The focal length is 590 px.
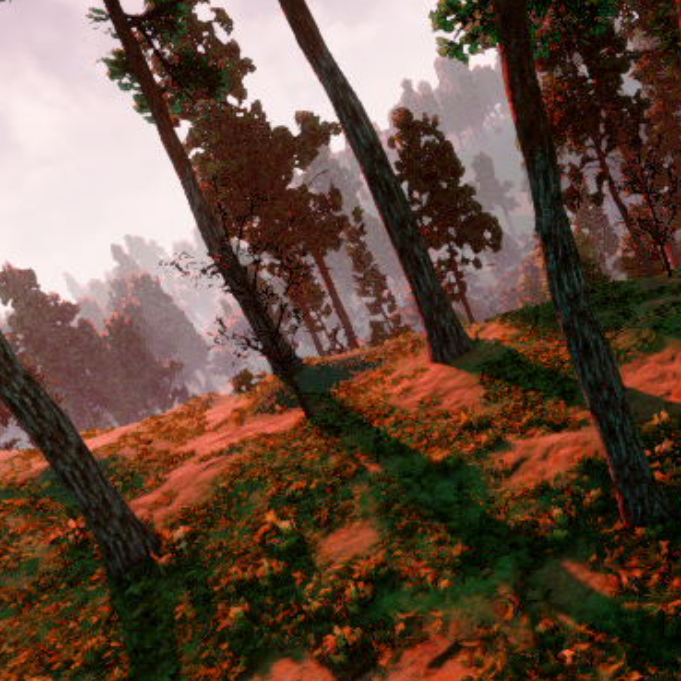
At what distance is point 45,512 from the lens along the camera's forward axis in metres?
18.1

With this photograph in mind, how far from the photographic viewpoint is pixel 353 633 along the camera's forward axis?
9592mm

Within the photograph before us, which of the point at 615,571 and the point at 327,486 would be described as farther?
the point at 327,486

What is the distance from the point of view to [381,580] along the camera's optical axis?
10458 mm

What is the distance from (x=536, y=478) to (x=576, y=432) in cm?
172

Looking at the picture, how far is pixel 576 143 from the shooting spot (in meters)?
41.9

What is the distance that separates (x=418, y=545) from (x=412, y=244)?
1085 cm

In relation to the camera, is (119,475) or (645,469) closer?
(645,469)

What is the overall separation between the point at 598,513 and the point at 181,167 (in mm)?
17983

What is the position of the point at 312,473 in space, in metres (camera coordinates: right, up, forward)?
(-0.56, -3.22, 14.47)

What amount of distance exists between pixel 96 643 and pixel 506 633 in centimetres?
795

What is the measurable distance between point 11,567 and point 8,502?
176 inches

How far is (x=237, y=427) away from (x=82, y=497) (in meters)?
7.24

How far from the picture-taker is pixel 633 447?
8.63 meters

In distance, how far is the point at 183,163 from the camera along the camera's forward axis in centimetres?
2180

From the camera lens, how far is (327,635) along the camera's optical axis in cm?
974

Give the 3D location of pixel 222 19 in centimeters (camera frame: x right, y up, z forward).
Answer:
(-1044, 2998, 5847)

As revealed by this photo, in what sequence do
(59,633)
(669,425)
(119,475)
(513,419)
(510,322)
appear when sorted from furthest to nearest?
(510,322)
(119,475)
(513,419)
(59,633)
(669,425)

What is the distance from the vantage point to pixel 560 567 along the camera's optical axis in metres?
9.10

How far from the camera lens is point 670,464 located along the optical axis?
31.9 feet

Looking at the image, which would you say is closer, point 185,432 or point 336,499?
point 336,499

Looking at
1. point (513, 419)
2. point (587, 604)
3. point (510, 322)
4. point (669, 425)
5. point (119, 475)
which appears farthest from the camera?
point (510, 322)

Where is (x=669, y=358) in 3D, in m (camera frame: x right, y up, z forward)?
(8.82, -0.50, 14.59)
